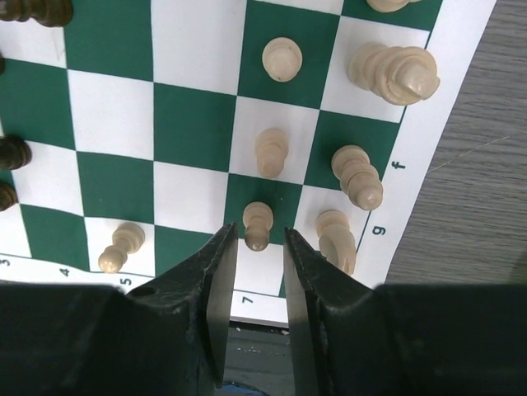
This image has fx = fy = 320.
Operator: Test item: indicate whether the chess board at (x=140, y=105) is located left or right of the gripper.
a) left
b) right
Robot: a
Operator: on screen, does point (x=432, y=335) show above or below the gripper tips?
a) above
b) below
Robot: b
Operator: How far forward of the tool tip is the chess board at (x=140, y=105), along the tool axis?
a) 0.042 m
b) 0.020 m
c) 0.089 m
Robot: a
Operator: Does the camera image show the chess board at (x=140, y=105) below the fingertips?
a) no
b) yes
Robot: a
